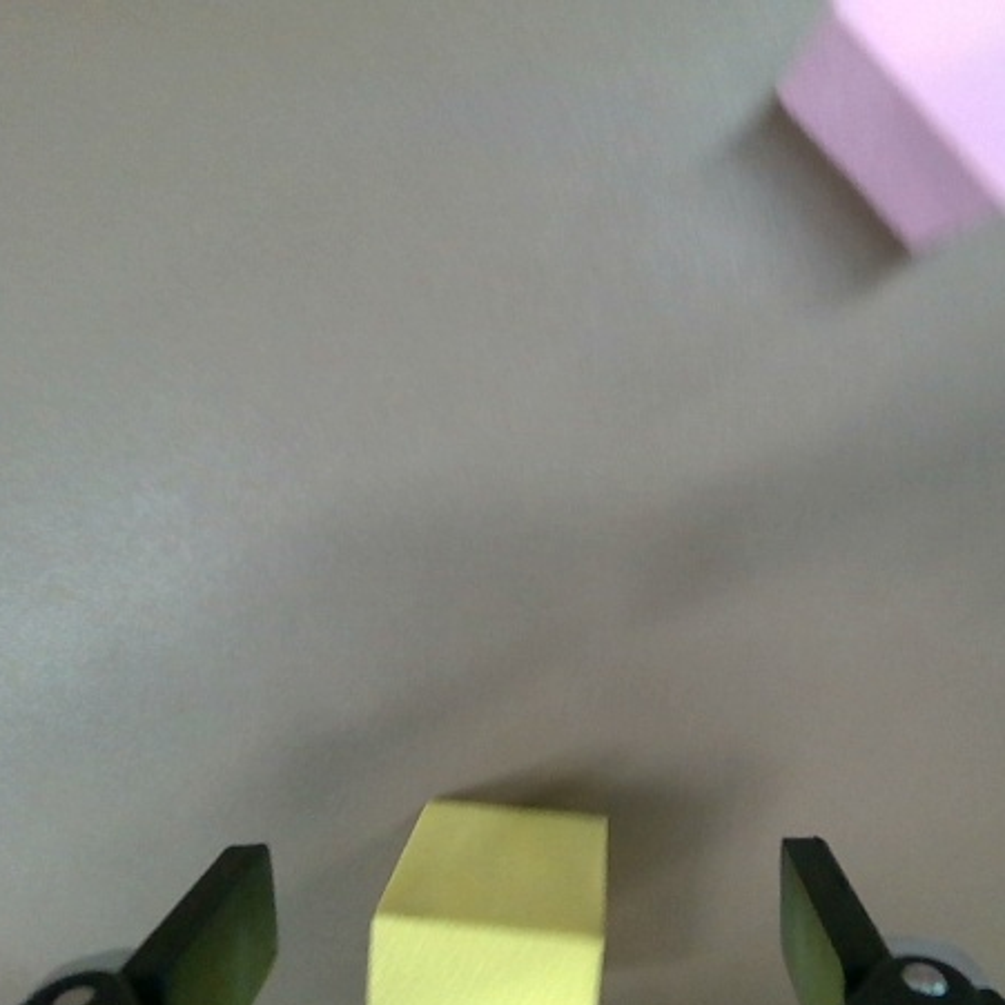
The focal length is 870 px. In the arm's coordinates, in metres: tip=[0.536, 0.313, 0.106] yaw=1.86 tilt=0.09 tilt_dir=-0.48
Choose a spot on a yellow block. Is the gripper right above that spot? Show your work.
Yellow block: at (489, 923)
Where the gripper would land: (571, 666)
Offset right in the picture ≈ -0.017 m
Offset up in the picture ≈ -0.047 m
Picture right, in the arm's axes = (cos(yaw), sin(yaw)) = (cos(1.86), sin(1.86)) = (-0.285, 0.958)
Picture up, in the arm's axes = (-sin(yaw), cos(yaw)) = (-0.958, -0.285)
Move = offset right × picture right + offset up × picture up = -0.017 × (-0.285, 0.958) + (-0.047) × (-0.958, -0.285) = (0.050, -0.003) m
Target = tip + move = (0.536, 0.313) + (0.050, -0.003) = (0.586, 0.310) m
Distance to move = √(0.050² + (-0.003)²) = 0.050 m
Lined up (within 0.02 m)? 0.050 ≥ 0.02, so no
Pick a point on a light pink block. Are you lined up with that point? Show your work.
Light pink block: at (950, 105)
Where the gripper would land: (571, 666)
Offset right in the picture ≈ 0.085 m
Offset up in the picture ≈ 0.144 m
Picture right, in the arm's axes = (cos(yaw), sin(yaw)) = (cos(1.86), sin(1.86)) = (-0.285, 0.958)
Picture up, in the arm's axes = (-sin(yaw), cos(yaw)) = (-0.958, -0.285)
Move = offset right × picture right + offset up × picture up = 0.085 × (-0.285, 0.958) + 0.144 × (-0.958, -0.285) = (-0.162, 0.040) m
Target = tip + move = (0.536, 0.313) + (-0.162, 0.040) = (0.374, 0.353) m
Distance to move = √((-0.162)² + 0.040²) = 0.167 m
Lined up (within 0.02 m)? 0.167 ≥ 0.02, so no
